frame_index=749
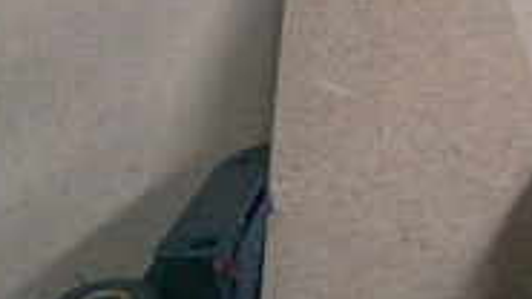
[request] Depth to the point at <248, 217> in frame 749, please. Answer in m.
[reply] 0.085
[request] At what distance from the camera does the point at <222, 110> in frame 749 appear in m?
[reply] 0.125
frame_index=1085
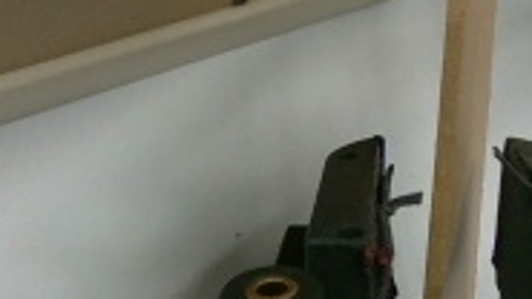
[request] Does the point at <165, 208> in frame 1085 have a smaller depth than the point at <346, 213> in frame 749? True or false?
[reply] false
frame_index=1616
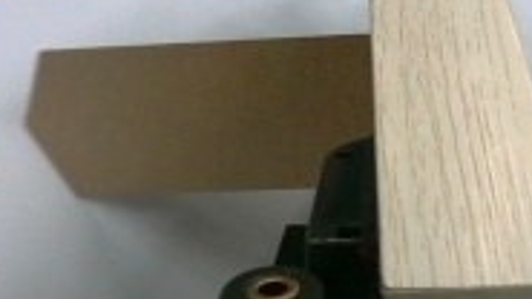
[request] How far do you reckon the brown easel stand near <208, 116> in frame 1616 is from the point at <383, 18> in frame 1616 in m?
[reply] 0.165
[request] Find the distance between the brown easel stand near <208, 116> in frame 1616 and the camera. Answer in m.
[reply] 0.252
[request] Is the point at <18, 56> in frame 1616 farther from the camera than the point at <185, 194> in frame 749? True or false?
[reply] true
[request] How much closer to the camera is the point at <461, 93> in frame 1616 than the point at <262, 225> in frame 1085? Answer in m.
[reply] 0.097
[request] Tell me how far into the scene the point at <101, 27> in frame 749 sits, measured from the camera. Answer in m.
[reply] 0.137
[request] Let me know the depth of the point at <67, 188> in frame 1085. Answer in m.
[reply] 0.185
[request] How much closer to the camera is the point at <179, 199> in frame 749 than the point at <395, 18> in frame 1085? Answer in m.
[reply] 0.102
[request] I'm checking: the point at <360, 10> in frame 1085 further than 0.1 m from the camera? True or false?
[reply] true
